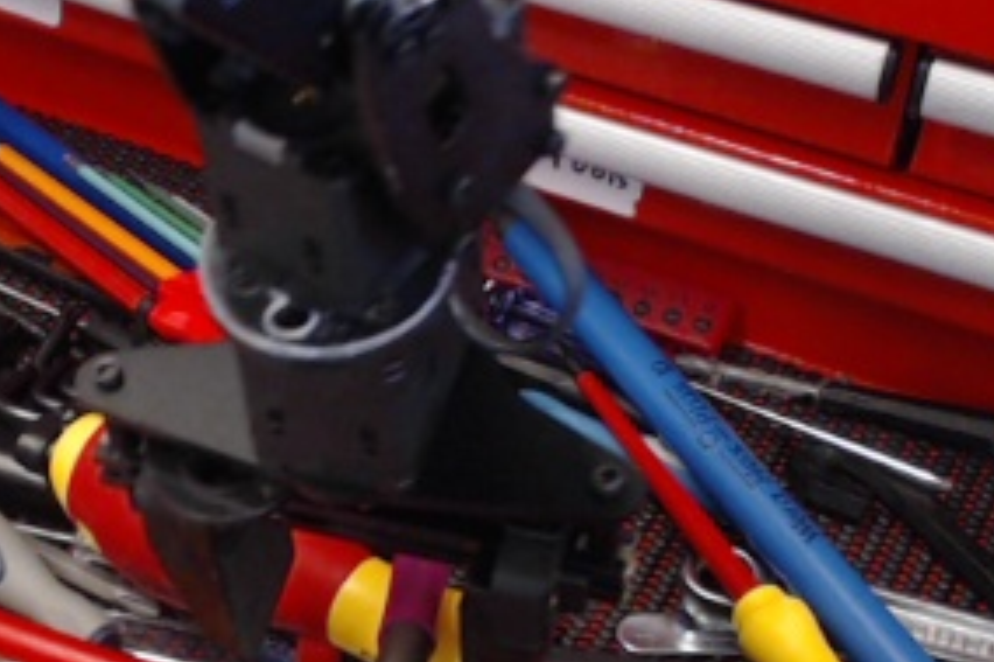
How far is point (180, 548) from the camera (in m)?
0.389
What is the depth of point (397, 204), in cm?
30.9
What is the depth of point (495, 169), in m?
0.313
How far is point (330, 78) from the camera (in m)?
0.271
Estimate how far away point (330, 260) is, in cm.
30.9
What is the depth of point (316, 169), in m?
0.294
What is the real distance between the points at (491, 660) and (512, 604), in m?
0.021
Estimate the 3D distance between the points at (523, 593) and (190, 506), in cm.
6.3
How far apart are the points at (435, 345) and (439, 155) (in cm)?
5.8
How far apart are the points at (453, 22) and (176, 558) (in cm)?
14.0
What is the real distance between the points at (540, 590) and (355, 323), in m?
0.068
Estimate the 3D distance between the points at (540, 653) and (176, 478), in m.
0.072
